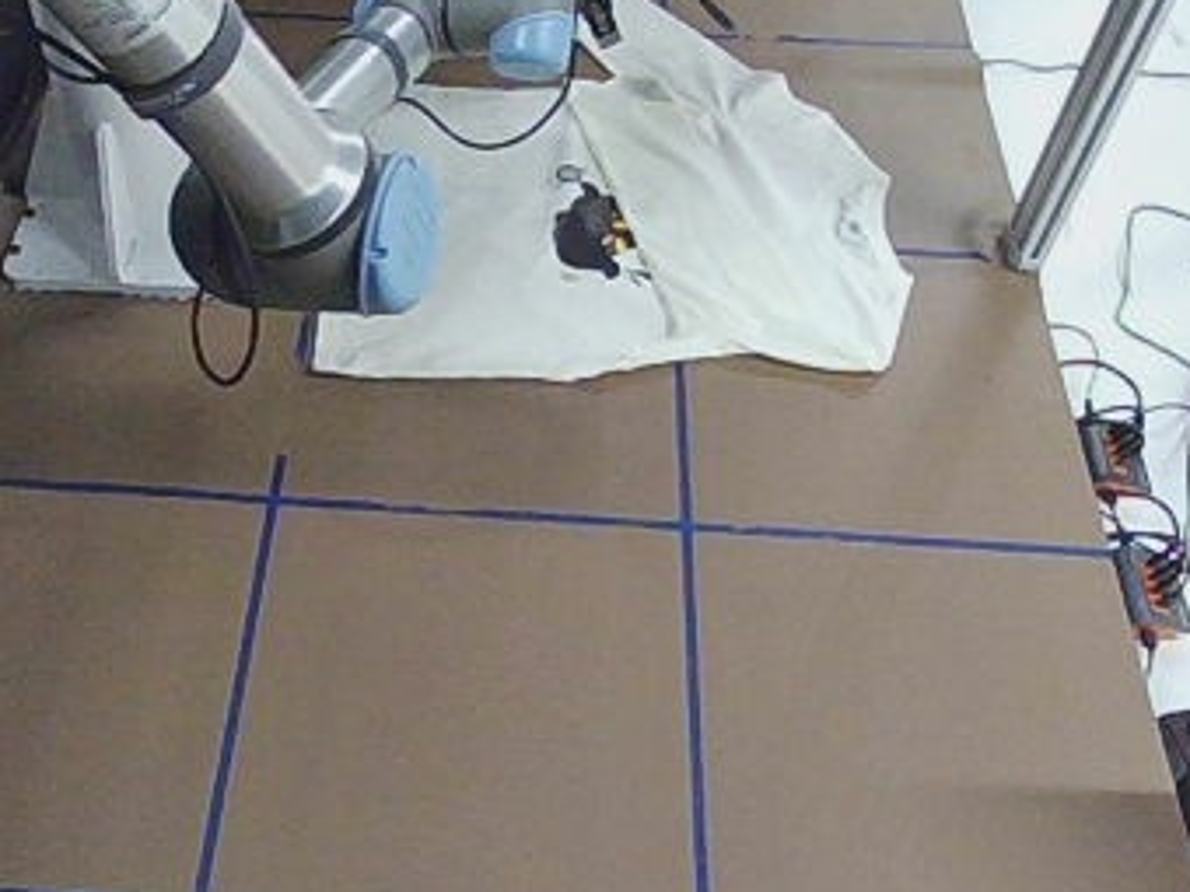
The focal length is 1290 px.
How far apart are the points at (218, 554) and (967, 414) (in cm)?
76.9
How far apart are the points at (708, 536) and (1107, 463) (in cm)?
48.1
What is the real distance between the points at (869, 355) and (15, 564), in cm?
89.0
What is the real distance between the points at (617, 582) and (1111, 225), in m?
0.922
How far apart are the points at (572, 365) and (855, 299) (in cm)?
33.3
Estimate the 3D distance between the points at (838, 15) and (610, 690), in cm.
108.7
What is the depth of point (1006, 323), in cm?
139.6
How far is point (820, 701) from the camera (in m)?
1.128
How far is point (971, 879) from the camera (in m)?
1.039
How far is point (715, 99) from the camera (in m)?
1.606
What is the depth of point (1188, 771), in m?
1.123
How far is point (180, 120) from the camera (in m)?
0.789
